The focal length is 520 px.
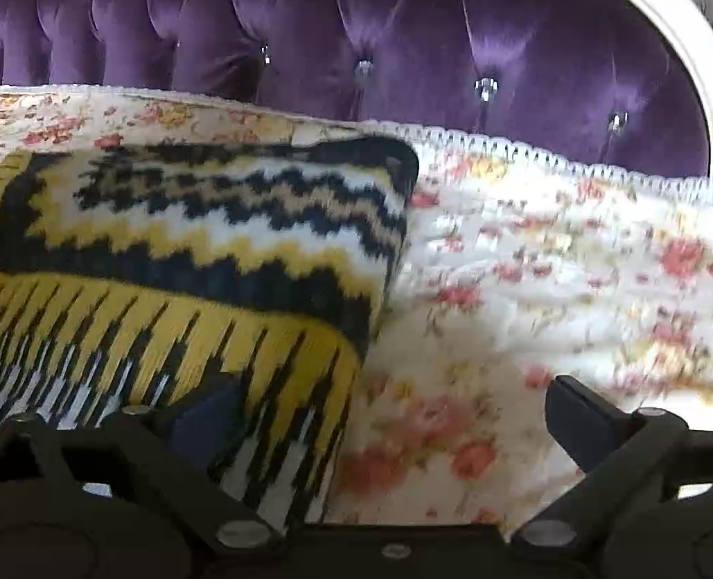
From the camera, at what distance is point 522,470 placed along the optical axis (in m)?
0.158

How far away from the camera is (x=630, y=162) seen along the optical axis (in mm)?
331

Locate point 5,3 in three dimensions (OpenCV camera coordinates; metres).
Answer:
(-0.424, -0.326, 0.433)

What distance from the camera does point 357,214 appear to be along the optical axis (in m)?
0.197

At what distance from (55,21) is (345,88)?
0.357 m

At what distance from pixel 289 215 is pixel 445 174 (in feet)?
0.526

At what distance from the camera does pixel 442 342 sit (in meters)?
0.208

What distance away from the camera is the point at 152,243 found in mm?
176

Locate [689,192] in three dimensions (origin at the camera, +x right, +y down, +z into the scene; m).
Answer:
(0.245, -0.071, 0.318)

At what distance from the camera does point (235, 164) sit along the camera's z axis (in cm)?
22.9

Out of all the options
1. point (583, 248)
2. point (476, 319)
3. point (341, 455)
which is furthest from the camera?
point (583, 248)

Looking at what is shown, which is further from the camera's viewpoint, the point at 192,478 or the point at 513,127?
the point at 513,127

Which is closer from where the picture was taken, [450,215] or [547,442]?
[547,442]

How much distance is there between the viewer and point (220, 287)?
6.25 inches

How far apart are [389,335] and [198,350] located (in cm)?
9.0

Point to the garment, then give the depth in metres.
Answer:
(171, 266), 0.166 metres

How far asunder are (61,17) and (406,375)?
1.718 ft

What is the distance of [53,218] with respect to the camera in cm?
18.8
